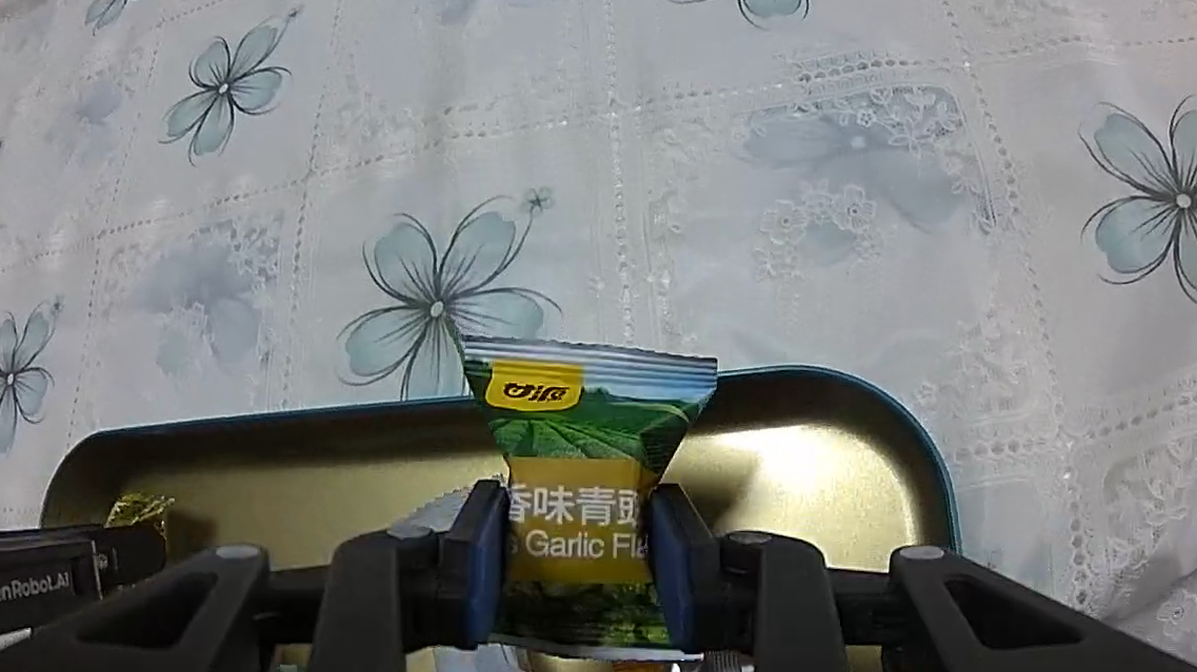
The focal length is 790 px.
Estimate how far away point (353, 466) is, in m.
0.245
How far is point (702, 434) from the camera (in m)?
0.214
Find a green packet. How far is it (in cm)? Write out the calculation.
Position in the image: (589, 425)
Edges: (564, 652), (590, 345)
Apparent size = sqrt((590 - 564)**2 + (652 - 345)**2) = 308 px
Real size ~ 5.9 cm
Depth = focal length * real size / apparent size = 790 * 5.9 / 308 = 15.1 cm
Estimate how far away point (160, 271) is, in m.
0.311
